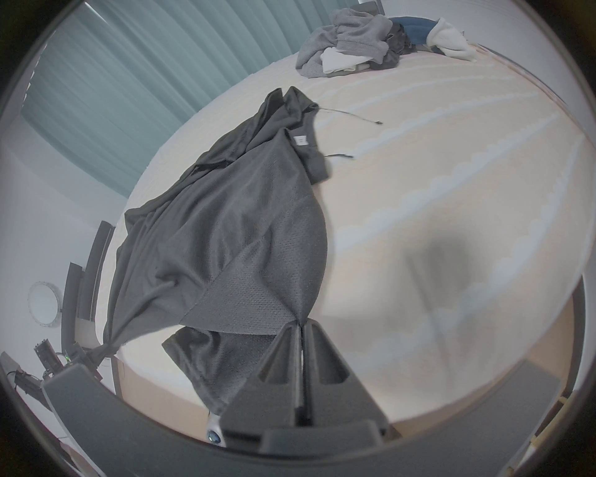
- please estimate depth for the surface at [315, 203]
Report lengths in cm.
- 11.8 centimeters
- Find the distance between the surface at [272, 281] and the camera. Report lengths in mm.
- 115 millimeters
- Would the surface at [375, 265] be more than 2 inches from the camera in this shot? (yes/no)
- Yes
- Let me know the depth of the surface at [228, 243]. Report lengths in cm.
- 13.2 centimeters
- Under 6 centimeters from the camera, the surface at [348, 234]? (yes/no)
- No
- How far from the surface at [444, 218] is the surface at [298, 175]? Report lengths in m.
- 0.114 meters
